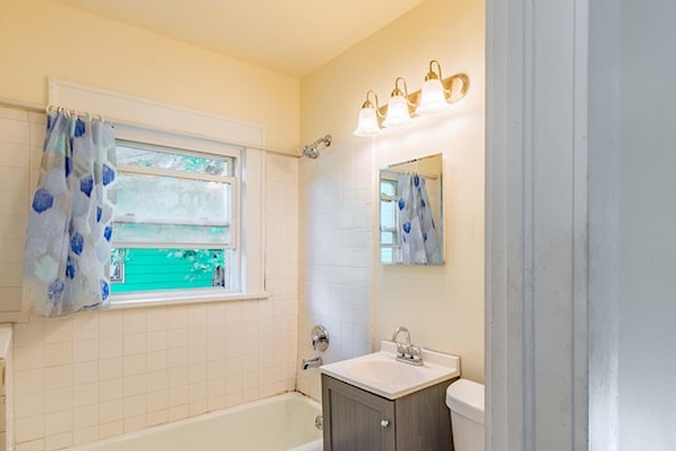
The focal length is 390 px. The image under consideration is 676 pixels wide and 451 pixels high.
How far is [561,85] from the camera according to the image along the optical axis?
495mm

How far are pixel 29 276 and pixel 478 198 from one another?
2.04 metres

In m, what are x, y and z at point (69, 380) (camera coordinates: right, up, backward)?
(-1.34, -0.77, -2.00)

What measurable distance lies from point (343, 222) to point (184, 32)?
143cm

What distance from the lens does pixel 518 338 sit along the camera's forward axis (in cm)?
53

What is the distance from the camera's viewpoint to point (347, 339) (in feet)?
7.68

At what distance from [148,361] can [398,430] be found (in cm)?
146

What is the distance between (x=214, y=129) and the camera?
2.46 metres

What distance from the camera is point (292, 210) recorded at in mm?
2811

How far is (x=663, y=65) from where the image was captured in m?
0.66

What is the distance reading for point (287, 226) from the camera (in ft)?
9.13

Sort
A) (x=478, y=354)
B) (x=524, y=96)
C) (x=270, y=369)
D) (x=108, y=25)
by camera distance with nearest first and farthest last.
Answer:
1. (x=524, y=96)
2. (x=478, y=354)
3. (x=108, y=25)
4. (x=270, y=369)

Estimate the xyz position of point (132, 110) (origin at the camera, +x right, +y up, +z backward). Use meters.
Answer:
(-1.13, 0.64, -2.18)

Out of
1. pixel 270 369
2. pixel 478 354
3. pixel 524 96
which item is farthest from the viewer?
pixel 270 369

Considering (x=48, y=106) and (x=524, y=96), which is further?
(x=48, y=106)

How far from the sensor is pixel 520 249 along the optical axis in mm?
537

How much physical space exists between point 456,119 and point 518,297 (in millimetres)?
1428

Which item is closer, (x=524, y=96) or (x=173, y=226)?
(x=524, y=96)

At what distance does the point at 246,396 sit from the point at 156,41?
87.3 inches

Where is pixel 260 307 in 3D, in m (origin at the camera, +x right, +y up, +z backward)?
(-0.51, -0.55, -2.62)

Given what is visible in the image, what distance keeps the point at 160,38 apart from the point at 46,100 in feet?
2.31

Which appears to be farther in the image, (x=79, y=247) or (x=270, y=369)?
(x=270, y=369)

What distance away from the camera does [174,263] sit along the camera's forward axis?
2515 millimetres
